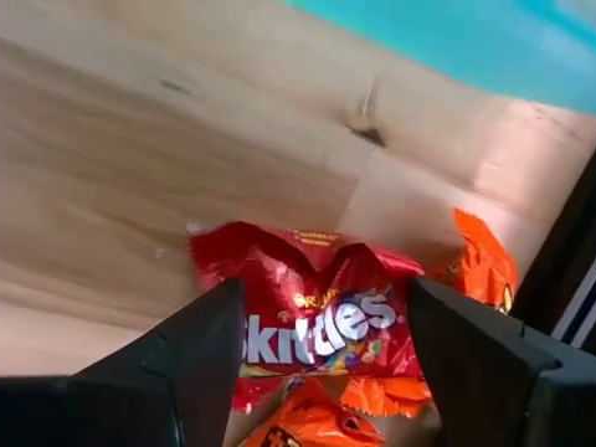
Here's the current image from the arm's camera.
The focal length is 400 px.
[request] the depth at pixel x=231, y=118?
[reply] 4.3 in
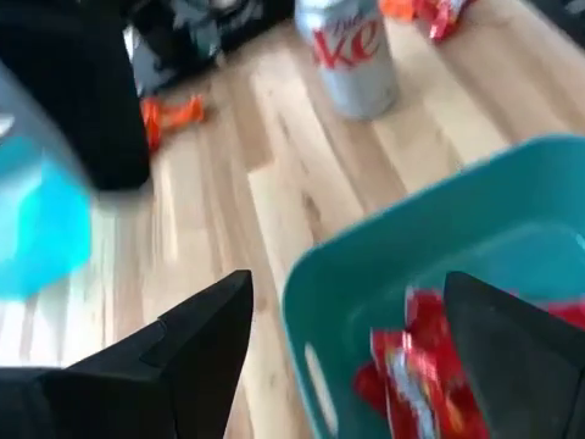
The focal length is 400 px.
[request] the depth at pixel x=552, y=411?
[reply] 2.5 in
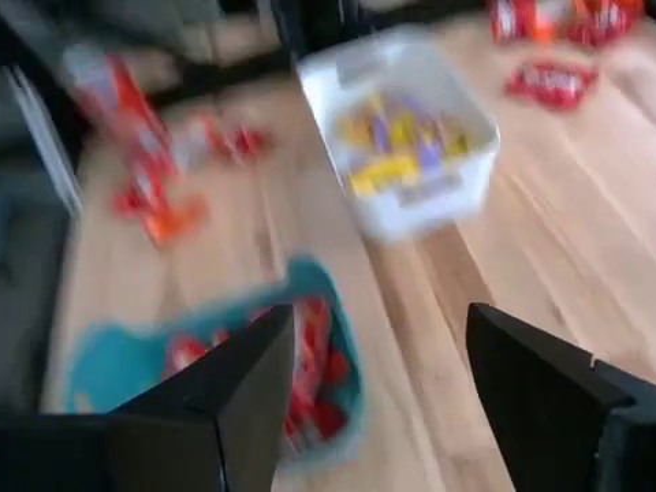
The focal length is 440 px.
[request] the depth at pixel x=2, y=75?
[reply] 20.5 in
